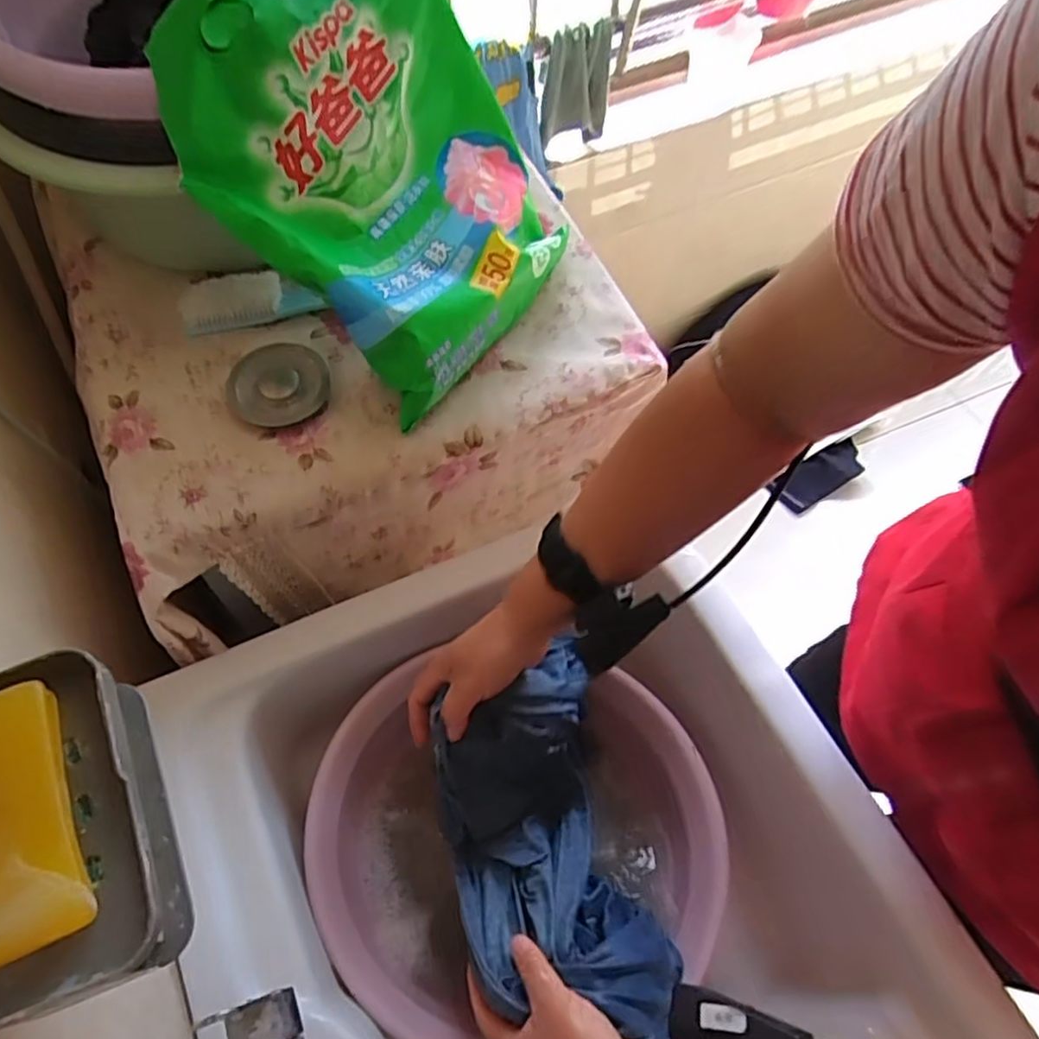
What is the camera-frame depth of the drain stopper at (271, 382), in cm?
54.3
